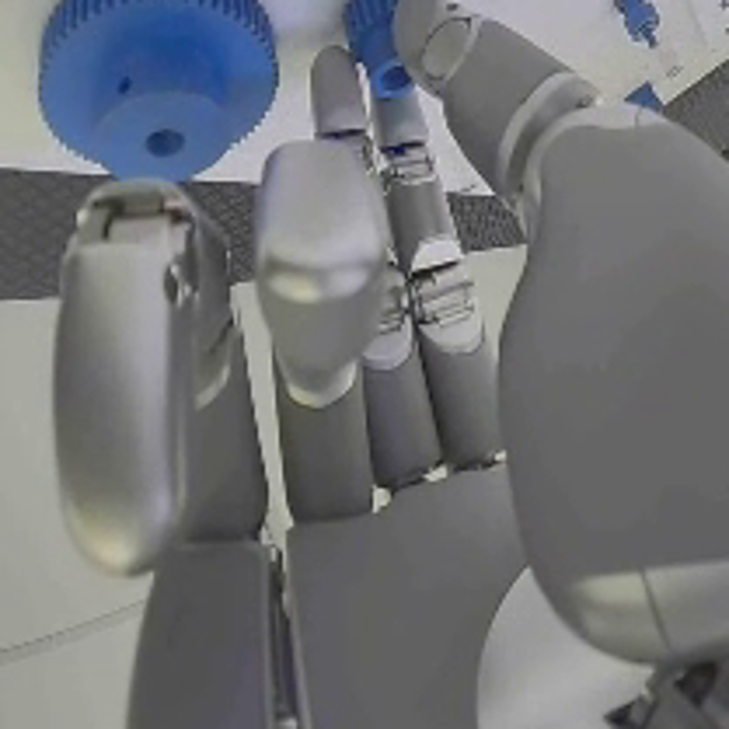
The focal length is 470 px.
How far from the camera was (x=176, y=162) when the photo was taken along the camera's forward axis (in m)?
0.12

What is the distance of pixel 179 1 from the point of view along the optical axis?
8.7 cm

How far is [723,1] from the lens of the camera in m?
0.14

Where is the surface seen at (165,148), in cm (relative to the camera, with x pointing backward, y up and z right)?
(-11.5, 4.0, -5.4)

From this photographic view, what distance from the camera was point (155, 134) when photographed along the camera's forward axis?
113mm

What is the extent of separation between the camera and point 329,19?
120 millimetres

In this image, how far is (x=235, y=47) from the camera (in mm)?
103

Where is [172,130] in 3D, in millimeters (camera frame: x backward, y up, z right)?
(-115, 44, -52)

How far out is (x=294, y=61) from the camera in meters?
0.13

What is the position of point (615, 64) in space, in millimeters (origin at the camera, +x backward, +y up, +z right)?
(-186, 117, 121)

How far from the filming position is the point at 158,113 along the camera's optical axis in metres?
0.10

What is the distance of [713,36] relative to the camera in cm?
16.7
